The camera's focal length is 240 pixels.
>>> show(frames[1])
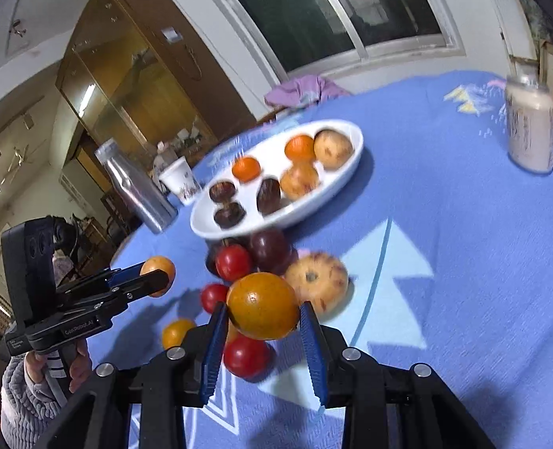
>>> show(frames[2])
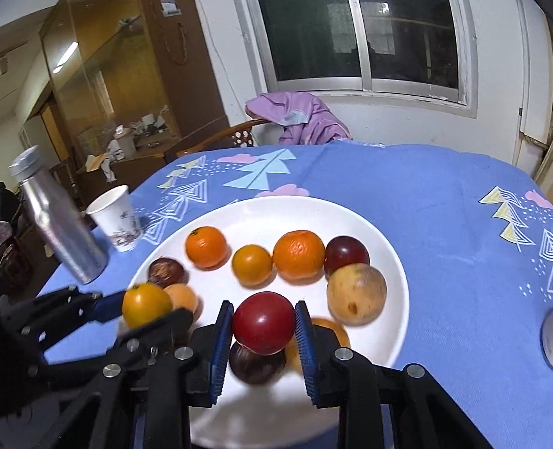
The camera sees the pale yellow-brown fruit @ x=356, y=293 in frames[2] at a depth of 6.1 inches.
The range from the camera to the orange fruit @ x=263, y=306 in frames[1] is 4.4 inches.
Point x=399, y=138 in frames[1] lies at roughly 11.4 inches from the camera.
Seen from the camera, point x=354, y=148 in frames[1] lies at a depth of 10.6 inches.
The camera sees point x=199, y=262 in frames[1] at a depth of 11.8 inches.
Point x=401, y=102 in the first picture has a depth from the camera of 14.7 inches.
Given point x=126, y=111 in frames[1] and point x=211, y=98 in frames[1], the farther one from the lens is point x=126, y=111 in frames[1].
